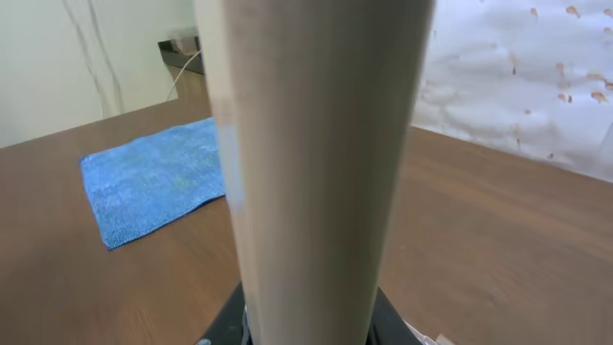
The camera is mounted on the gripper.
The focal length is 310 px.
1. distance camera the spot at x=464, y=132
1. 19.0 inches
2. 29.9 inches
1. 19.0 inches
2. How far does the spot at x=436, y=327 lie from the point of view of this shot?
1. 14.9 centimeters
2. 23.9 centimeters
2. 23.9 centimeters
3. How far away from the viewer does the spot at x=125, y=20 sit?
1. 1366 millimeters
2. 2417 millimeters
1. 1366 millimeters
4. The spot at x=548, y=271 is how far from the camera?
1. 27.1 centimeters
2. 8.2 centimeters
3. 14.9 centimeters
1. 27.1 centimeters
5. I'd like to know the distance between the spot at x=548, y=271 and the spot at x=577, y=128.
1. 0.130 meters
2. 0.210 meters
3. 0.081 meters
2. 0.210 meters
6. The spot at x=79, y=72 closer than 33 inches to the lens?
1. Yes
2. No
2. No
